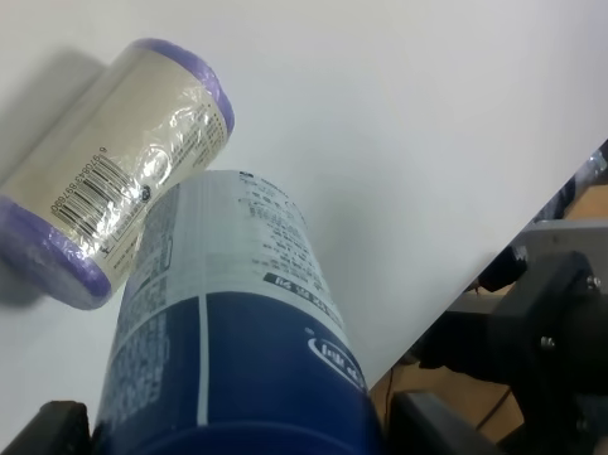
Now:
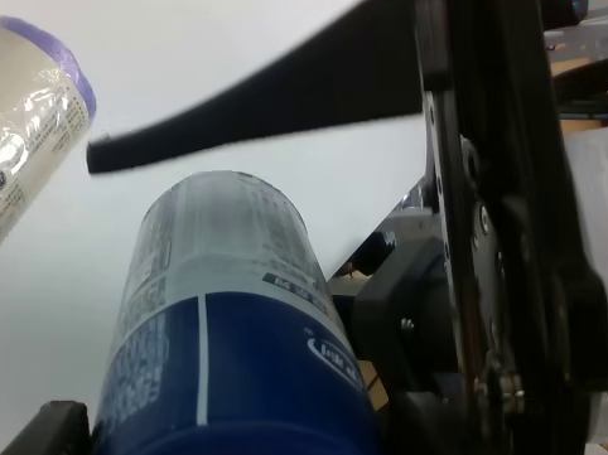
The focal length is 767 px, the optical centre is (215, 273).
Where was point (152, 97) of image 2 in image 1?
[284, 112]
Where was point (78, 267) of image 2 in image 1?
hidden
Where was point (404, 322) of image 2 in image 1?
[544, 340]
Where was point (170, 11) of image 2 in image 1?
[304, 28]
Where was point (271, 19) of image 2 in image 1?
[405, 31]
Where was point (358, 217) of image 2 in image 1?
[494, 231]
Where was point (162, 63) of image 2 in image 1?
[295, 79]
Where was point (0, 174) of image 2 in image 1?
[146, 188]
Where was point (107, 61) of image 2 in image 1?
[243, 78]
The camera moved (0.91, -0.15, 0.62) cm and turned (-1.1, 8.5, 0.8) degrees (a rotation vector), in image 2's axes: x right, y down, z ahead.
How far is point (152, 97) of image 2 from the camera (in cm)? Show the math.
Same point in image 1: (284, 112)
Lens distortion: small
Without the rotation = (284, 112) rotated by (1.1, -8.5, -0.8) degrees = (168, 97)
Disparity in x = 168 − 152 = 16 px
Pixels from centre = 168 − 215 = -47 px
Depth = (focal length × move right − pixels from centre × move ahead) / disparity = (767 × 0.91 − (-47) × 0.62) / 16 = (697.97 − (-29.14)) / 16 = 727.11 / 16 = 45.4 cm
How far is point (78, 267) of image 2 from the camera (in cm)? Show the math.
Same point in image 1: hidden, so can't triangulate
Estimated depth ≈ 41.6 cm
